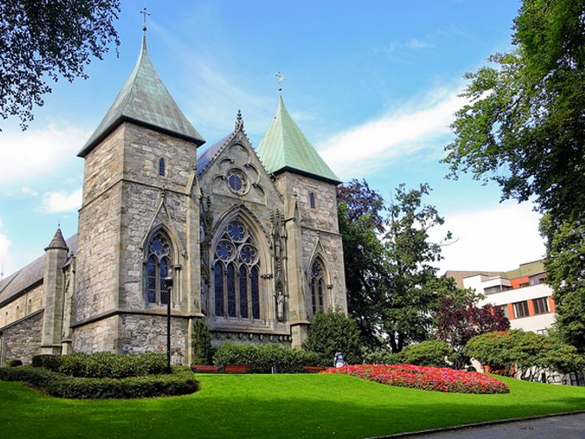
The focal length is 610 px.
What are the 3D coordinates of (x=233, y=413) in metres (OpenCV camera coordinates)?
(-1.49, 4.91, 15.46)

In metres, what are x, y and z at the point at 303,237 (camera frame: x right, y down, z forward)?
(0.58, 1.01, 33.50)

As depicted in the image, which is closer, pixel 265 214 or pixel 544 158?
pixel 544 158

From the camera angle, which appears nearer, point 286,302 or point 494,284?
point 286,302

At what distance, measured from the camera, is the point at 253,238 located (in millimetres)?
31704

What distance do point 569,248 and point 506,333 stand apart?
20.8 feet

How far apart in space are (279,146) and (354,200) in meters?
11.0

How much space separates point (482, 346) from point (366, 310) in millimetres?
7352

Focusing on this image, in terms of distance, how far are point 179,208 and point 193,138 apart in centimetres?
384

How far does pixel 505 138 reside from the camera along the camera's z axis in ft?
56.4

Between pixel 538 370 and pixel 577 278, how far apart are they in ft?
21.3

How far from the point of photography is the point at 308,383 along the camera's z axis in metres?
21.5

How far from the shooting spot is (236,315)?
97.5 feet

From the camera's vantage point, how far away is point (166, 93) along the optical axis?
31.1 metres

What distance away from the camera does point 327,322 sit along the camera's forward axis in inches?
1191

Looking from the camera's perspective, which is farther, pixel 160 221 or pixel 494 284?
pixel 494 284

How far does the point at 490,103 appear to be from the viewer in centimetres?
1763

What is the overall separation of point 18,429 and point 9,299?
32400 mm

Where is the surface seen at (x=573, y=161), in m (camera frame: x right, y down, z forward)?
(7.48, -1.55, 16.24)

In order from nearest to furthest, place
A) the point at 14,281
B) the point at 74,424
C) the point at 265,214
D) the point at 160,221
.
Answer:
1. the point at 74,424
2. the point at 160,221
3. the point at 265,214
4. the point at 14,281

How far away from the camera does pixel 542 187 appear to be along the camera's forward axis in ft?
55.3

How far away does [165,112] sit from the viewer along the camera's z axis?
97.9 feet

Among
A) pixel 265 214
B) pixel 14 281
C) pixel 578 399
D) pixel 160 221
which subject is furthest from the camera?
pixel 14 281
